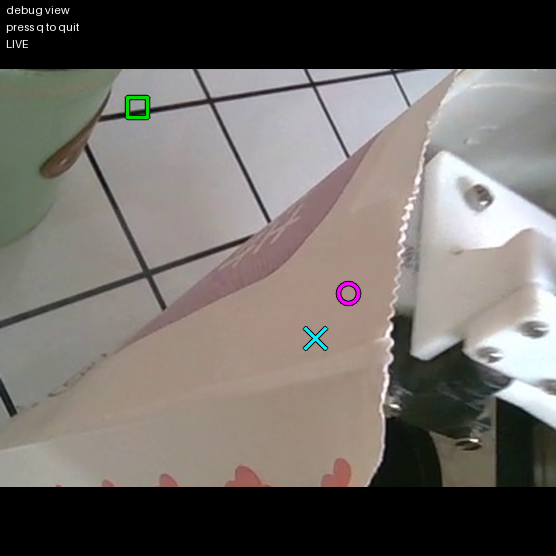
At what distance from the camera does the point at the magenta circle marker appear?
Approximately 10.0 cm.
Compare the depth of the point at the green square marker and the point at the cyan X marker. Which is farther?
The point at the green square marker is the more distant one.
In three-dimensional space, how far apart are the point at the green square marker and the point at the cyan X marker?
I get 35.0 cm.
